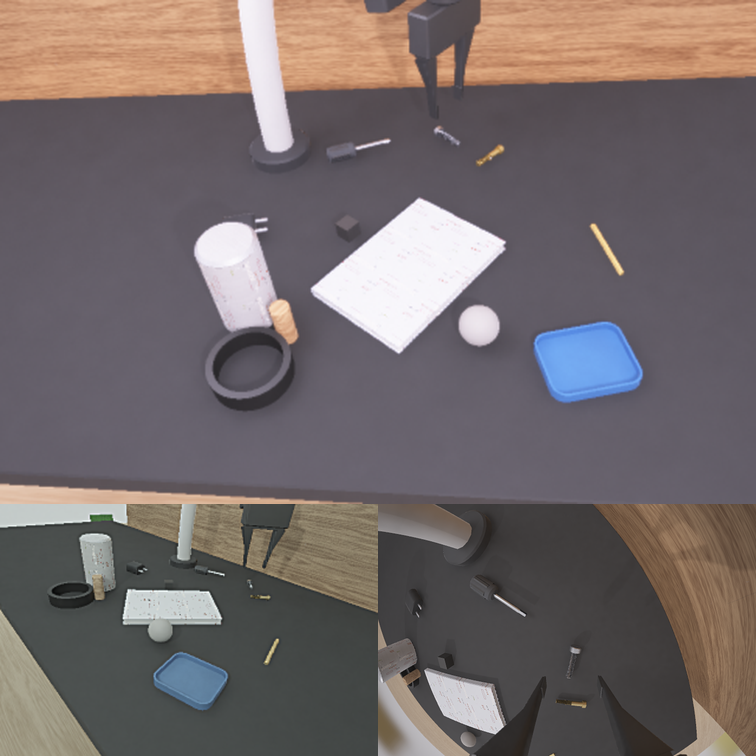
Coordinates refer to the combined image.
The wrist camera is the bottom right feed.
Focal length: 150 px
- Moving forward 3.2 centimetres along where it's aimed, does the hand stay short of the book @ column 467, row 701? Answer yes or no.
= Yes
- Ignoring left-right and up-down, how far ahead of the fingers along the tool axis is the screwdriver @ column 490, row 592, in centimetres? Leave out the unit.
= 3.9
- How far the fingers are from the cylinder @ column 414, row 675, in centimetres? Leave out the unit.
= 39.0
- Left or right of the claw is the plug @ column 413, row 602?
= left
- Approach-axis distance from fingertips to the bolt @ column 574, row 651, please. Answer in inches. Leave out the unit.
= 1.7
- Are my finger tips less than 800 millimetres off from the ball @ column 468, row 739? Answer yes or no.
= Yes
